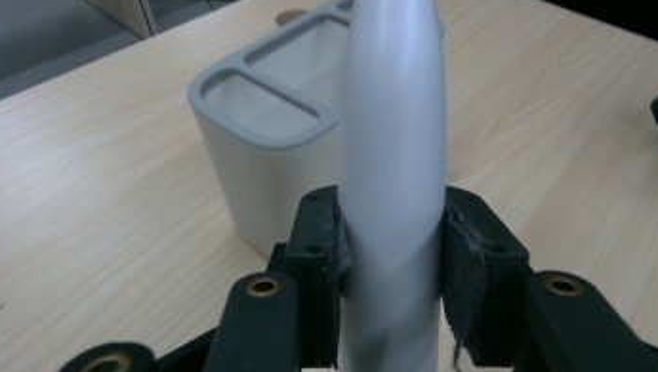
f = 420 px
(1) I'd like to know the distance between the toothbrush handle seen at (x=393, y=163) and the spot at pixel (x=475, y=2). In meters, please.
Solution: About 0.511 m.
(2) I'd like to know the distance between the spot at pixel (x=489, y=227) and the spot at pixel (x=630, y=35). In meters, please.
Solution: About 0.542 m.
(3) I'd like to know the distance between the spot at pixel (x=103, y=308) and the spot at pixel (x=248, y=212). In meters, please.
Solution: About 0.104 m.
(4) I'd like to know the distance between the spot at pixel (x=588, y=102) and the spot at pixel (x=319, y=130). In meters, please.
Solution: About 0.330 m.
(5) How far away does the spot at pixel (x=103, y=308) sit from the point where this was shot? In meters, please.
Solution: Close to 0.247 m.
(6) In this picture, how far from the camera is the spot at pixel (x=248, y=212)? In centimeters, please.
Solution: That's 23.4 cm.
